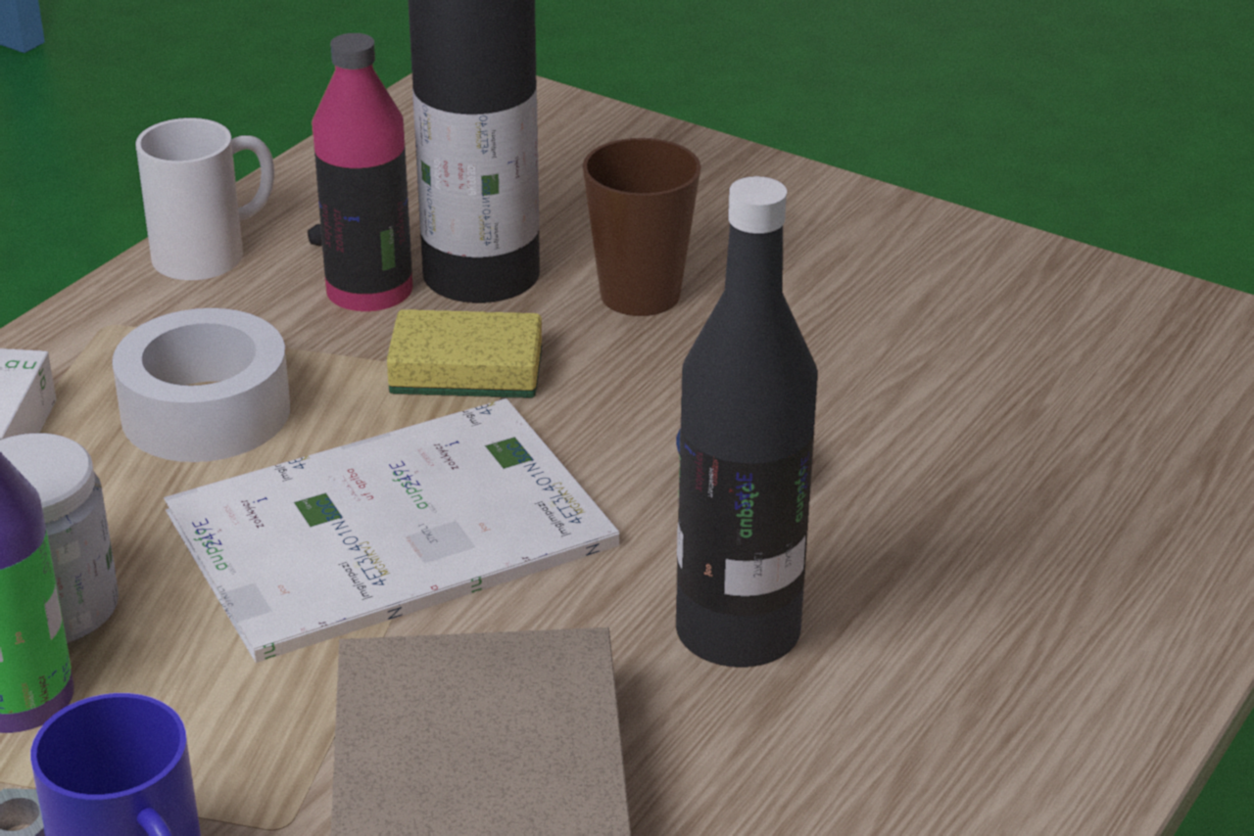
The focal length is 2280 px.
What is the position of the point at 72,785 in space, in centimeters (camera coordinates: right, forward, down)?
(-29.1, 119.3, 19.3)

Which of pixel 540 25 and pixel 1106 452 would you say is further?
pixel 540 25

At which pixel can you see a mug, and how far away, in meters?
(196, 196), 1.655 meters

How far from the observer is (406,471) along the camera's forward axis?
148.1cm

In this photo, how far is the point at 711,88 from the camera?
3.27 meters

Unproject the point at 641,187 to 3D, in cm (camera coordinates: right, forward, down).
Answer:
(1.0, 166.8, -16.9)

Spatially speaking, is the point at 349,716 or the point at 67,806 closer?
the point at 67,806

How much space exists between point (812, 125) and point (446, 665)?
2011 millimetres

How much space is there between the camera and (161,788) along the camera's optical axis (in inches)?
44.56

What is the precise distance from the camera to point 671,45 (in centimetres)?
338.3

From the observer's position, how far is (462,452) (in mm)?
1499

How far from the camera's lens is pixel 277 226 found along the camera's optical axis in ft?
5.77

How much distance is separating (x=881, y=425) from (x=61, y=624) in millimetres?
568

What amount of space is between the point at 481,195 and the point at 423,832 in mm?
580

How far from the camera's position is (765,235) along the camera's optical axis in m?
1.20

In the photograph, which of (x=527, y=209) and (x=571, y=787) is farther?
(x=527, y=209)

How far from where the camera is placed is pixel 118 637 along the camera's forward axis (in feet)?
4.47

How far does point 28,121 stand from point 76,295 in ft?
5.22
